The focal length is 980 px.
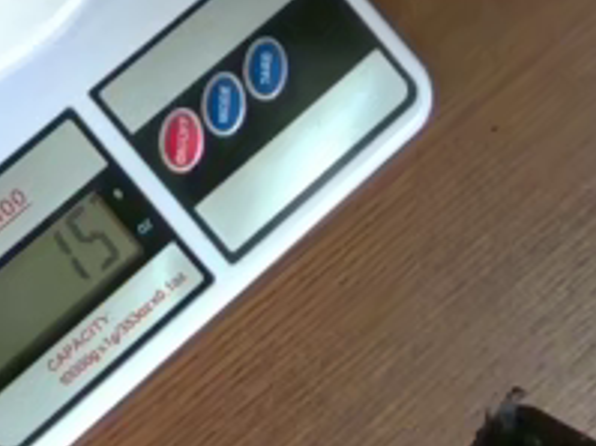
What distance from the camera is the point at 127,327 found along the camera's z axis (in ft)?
0.786

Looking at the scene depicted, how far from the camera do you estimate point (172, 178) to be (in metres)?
0.244

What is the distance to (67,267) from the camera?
0.235 m

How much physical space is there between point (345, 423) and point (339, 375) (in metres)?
0.012

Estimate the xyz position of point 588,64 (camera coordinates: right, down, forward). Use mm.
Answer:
(78, -45, 299)

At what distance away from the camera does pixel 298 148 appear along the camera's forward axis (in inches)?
10.06

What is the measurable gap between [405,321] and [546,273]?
0.135ft

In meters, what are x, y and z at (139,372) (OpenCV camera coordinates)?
(-0.039, 0.037, 0.241)

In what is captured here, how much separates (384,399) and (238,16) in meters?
0.106

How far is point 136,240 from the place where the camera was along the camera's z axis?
24.1 cm

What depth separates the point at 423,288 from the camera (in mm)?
278

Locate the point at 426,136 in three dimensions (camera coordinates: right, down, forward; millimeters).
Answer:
(33, -24, 283)

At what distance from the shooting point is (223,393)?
0.260 m

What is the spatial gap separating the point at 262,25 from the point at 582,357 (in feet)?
0.399

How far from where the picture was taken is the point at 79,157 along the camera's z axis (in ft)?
0.773

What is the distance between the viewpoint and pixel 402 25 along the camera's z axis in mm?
285

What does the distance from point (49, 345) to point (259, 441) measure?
61 millimetres
